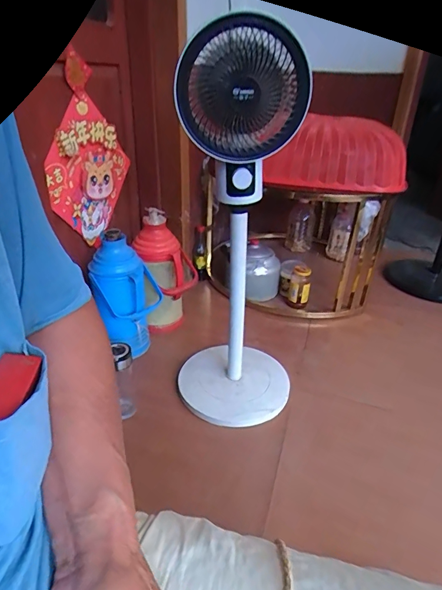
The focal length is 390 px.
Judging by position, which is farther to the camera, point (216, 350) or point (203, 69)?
point (216, 350)

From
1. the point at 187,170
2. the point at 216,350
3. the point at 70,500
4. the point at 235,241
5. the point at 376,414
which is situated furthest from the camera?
the point at 187,170

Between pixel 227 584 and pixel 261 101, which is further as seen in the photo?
pixel 261 101

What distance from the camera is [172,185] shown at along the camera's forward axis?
1.342 m

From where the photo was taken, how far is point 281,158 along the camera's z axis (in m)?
1.192

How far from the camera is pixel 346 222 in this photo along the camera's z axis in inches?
65.29

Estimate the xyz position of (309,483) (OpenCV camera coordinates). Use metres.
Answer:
(0.206, 0.440, 0.920)

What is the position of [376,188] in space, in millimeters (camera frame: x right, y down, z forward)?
(477, -325, 1191)

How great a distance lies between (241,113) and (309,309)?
906mm

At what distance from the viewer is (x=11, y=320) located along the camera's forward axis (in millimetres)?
241

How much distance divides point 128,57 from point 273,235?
3.488ft

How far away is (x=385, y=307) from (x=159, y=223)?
85.3cm

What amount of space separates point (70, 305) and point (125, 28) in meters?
1.018

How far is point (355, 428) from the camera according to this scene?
3.326ft

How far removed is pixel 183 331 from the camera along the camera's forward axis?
1.310 metres

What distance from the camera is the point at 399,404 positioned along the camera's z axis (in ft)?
3.486

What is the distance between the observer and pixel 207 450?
3.162ft

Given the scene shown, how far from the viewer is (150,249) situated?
1.169 m

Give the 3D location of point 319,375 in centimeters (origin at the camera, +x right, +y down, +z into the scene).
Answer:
(28.7, 23.5, 114.5)

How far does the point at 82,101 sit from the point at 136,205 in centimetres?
40.7

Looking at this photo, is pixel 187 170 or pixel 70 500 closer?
pixel 70 500

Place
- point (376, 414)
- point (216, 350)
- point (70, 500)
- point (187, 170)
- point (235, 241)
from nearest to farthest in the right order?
point (70, 500) → point (235, 241) → point (376, 414) → point (216, 350) → point (187, 170)

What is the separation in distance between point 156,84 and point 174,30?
149mm
